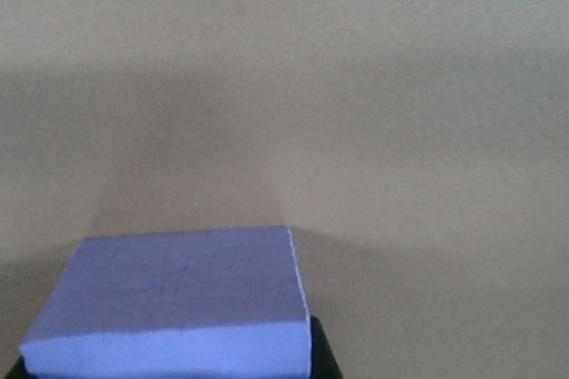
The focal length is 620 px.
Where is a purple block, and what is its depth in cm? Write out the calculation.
Position in the image: (167, 347)
Edges: (26, 363), (309, 363)
Size in pixels = 309 − 26 = 283 px
True size ≈ 5.8 cm
Distance = focal length × true size / size in pixels = 620 × 5.8 / 283 = 12.7 cm
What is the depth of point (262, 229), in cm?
17.4
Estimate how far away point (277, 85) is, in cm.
17.1
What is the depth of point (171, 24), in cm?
16.9
